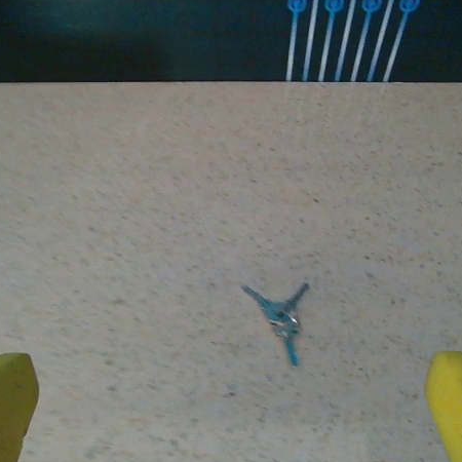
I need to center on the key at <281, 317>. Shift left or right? I'd say right.
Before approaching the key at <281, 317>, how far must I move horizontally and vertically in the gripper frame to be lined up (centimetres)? Go 3.8 cm right and 10.9 cm down.
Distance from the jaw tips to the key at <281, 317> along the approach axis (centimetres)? About 15.3 cm along the axis.
